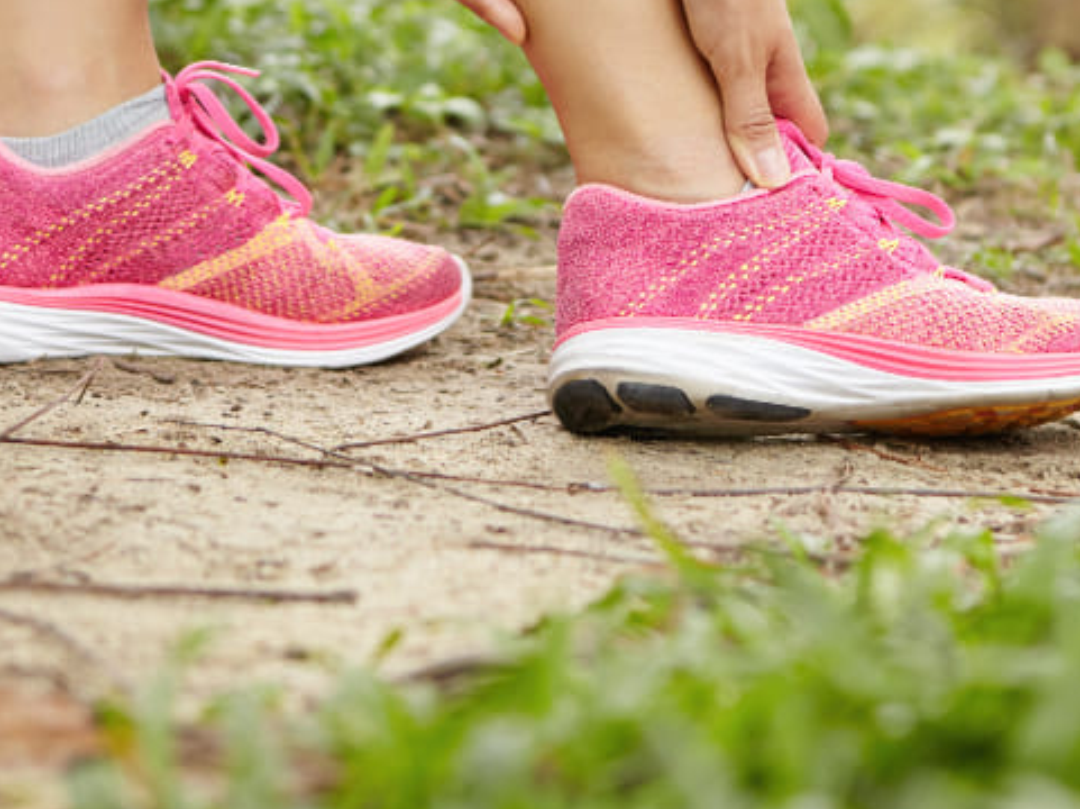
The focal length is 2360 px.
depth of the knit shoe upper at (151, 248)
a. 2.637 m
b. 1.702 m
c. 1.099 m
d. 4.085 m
c. 1.099 m
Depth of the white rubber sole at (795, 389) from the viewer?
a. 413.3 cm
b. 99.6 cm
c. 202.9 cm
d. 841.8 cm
b. 99.6 cm
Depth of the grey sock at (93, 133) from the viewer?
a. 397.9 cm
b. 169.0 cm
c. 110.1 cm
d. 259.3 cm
c. 110.1 cm
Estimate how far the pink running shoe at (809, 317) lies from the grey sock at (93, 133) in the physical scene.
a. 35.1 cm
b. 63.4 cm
a. 35.1 cm
